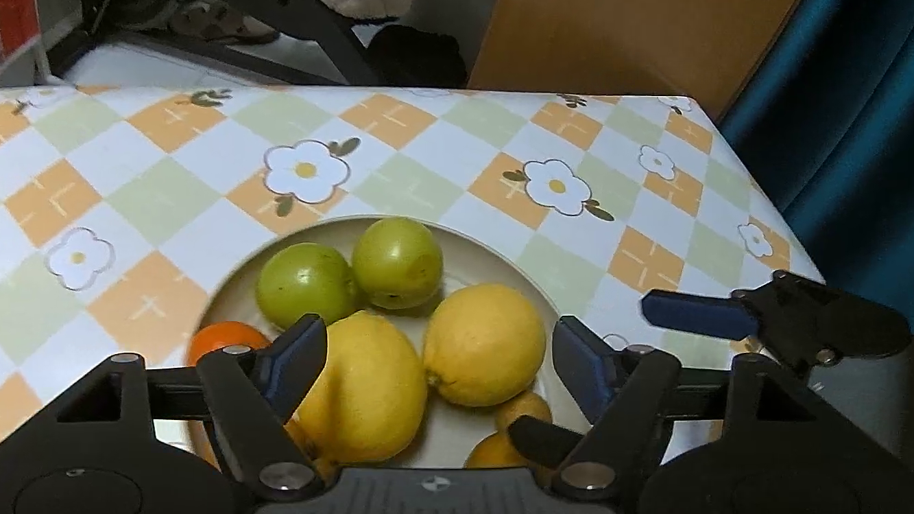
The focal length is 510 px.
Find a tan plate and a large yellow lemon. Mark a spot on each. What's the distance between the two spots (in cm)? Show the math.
Tan plate: pixel (450, 434), depth ≈ 23.3 cm
Large yellow lemon: pixel (484, 344), depth ≈ 21.1 cm
Offset across the image ≈ 5.5 cm
Depth offset = 23.3 - 21.1 = 2.2 cm
Distance = sqrt(offset across the image^2 + depth offset^2) = sqrt(5.5^2 + 2.2^2) = 5.9 cm
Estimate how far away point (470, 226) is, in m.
0.330
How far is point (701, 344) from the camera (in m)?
0.310
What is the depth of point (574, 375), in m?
0.127
